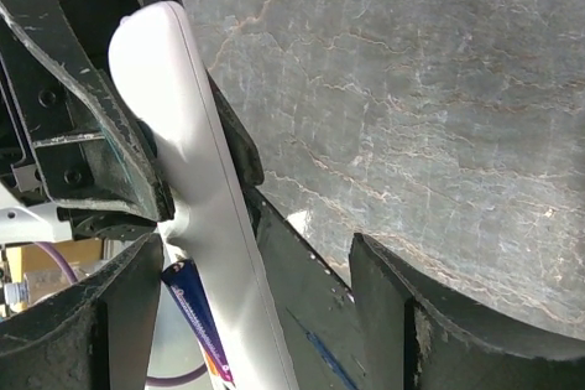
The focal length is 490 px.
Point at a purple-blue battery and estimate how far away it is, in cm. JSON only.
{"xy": [181, 279], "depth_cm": 14.6}
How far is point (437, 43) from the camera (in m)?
0.261
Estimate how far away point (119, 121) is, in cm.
13.4
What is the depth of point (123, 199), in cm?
14.9
